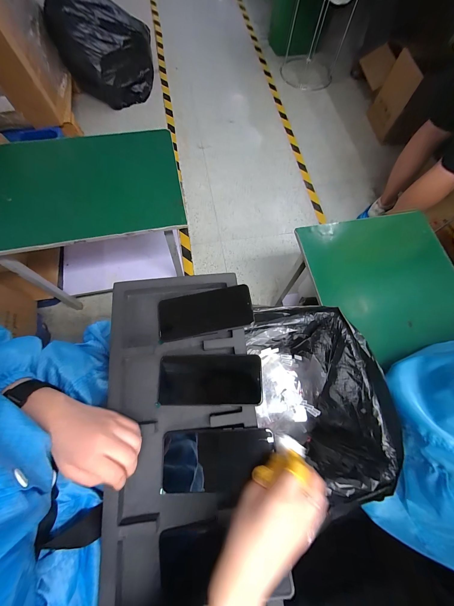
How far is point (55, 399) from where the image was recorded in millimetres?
317

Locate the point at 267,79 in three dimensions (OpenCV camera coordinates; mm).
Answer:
(298, -1662, 1775)

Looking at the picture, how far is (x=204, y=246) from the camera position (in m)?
1.249

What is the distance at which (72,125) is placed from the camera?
4.473 feet

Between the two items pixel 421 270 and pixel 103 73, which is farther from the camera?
pixel 103 73

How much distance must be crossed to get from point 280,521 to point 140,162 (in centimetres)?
90.3

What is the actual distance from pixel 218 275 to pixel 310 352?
0.345 metres

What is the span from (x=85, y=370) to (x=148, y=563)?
287 mm

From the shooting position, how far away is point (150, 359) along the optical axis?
1.335 feet

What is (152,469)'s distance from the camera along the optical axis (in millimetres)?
358

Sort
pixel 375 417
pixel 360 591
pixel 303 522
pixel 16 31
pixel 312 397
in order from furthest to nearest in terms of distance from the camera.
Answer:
pixel 16 31 → pixel 360 591 → pixel 312 397 → pixel 375 417 → pixel 303 522

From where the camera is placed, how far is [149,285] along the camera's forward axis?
0.427 meters

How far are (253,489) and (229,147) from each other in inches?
66.35

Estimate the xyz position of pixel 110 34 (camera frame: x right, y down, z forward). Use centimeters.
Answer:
(-67.5, -155.7, 138.2)

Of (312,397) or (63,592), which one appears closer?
(63,592)

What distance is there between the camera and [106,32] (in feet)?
4.508

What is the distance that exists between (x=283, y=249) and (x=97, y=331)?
0.987 m

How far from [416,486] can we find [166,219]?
2.566 feet

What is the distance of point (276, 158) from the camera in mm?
1477

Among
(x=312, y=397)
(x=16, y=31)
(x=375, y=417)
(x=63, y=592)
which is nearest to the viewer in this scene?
(x=63, y=592)

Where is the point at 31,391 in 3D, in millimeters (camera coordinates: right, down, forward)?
(-254, 115, 310)

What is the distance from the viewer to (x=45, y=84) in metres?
1.191

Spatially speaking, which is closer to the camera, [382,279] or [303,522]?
[303,522]
